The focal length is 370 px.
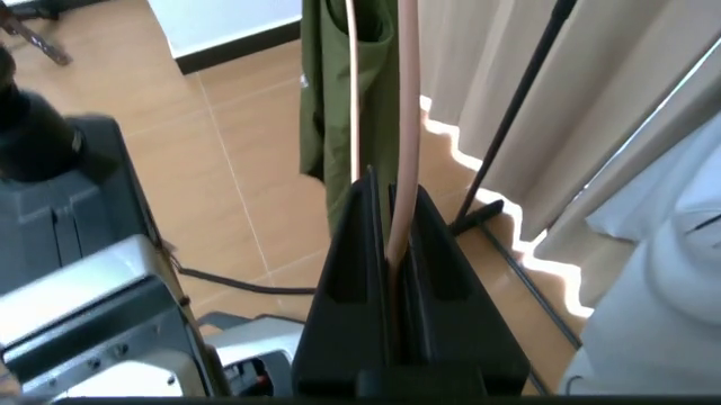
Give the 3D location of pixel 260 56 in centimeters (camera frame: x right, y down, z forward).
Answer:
(-43.0, -64.6, 163.9)

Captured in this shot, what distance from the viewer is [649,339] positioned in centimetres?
48.9

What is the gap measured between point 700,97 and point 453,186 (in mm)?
763

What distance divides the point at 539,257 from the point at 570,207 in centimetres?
22.2

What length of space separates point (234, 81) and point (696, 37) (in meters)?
1.478

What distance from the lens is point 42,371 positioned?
330 millimetres

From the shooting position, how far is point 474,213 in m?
1.166

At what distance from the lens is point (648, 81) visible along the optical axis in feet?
1.945

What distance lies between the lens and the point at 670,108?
0.540 m

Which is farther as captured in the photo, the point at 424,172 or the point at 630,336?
the point at 424,172

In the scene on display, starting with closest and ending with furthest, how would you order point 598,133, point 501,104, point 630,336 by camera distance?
1. point 630,336
2. point 598,133
3. point 501,104

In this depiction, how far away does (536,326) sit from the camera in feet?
3.322

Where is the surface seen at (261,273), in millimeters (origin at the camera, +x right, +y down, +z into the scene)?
(-293, 224, 1129)

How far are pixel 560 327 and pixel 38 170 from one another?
1151 millimetres

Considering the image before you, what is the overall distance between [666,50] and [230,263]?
3.731 ft

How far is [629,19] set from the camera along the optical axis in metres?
0.605

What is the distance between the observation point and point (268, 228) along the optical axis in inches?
47.49

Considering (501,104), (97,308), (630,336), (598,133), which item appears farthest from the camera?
(501,104)

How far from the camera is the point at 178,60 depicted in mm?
1569

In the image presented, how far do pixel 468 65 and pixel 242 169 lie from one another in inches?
32.77

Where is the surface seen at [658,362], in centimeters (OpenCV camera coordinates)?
(40.6, 21.9, 49.0)

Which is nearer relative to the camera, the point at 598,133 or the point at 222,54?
the point at 598,133

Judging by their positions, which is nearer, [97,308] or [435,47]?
[97,308]
